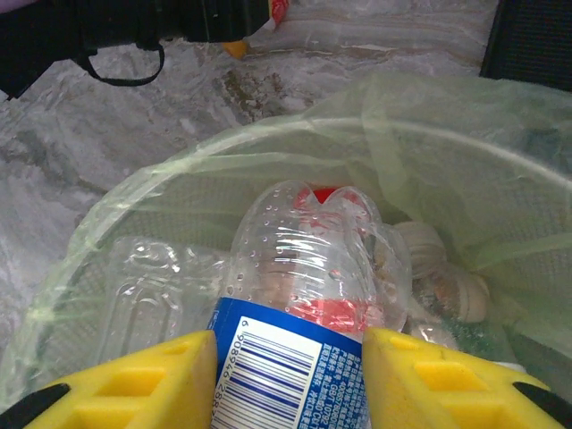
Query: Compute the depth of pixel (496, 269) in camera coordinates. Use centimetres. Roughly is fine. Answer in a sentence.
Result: Looking through the camera, pixel (496, 269) is about 17 centimetres away.
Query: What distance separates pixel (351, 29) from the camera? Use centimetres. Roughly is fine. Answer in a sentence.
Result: Measured from the camera, pixel (351, 29) is 44 centimetres away.
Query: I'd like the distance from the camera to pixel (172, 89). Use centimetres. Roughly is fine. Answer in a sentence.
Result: The distance between the camera and pixel (172, 89) comes out to 51 centimetres.
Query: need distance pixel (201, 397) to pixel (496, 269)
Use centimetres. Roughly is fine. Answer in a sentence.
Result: A straight line from pixel (201, 397) to pixel (496, 269) would be 15 centimetres long.
